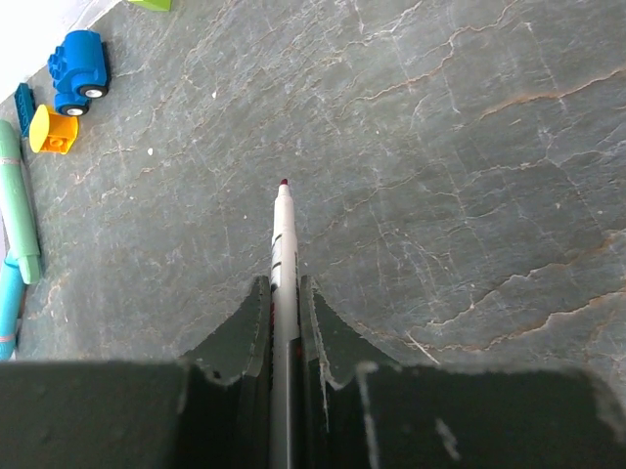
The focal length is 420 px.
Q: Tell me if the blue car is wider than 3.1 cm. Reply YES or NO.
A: YES
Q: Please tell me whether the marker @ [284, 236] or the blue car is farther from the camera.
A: The blue car, I'd say.
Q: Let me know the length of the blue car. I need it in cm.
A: close to 7.9 cm
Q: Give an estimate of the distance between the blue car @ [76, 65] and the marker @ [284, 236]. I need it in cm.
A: 35.0 cm
